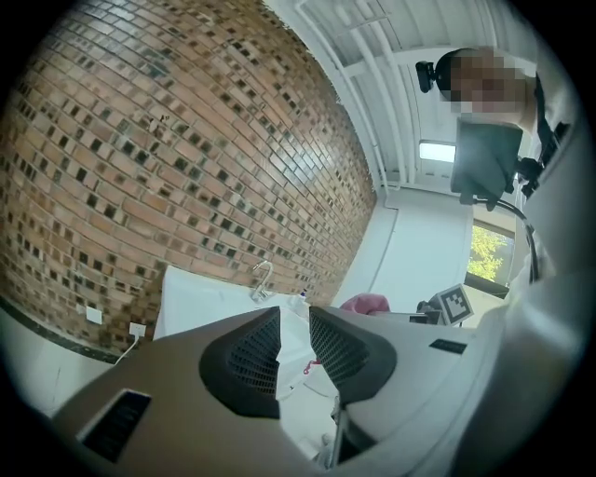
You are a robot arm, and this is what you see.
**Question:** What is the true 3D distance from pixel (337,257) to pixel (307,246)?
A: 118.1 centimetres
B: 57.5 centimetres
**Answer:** B: 57.5 centimetres

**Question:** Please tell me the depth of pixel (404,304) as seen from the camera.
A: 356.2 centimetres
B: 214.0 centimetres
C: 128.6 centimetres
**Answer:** C: 128.6 centimetres

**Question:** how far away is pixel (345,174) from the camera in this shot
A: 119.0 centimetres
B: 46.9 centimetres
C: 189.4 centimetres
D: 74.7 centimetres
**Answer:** A: 119.0 centimetres

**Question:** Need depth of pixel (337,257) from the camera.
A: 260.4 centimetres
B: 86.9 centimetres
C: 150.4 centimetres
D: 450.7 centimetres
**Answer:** C: 150.4 centimetres

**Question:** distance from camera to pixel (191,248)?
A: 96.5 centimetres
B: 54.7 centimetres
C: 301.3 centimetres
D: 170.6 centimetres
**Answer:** B: 54.7 centimetres

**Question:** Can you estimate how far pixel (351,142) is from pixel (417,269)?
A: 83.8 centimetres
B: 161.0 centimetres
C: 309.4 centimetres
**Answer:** B: 161.0 centimetres

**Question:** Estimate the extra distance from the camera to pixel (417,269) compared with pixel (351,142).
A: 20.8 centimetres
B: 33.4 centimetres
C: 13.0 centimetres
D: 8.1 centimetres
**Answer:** A: 20.8 centimetres

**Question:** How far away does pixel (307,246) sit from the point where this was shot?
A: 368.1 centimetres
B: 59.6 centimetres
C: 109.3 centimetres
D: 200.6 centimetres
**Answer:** C: 109.3 centimetres

